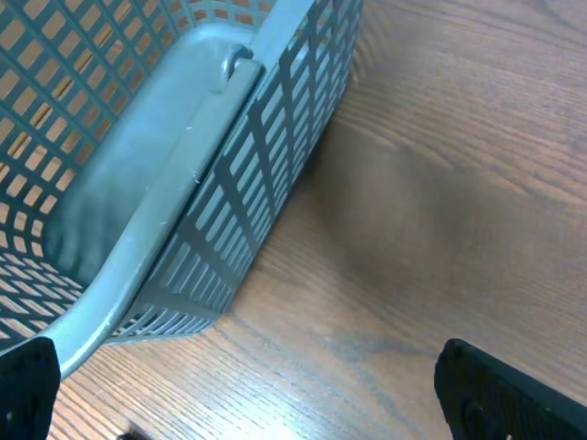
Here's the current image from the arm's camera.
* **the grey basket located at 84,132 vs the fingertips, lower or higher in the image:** Higher
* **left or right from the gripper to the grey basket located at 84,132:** Left
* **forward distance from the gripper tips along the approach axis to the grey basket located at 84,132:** 37.0 cm
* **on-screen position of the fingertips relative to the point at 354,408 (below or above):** Above
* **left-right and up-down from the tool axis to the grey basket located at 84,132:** 17.8 cm left, 3.4 cm down
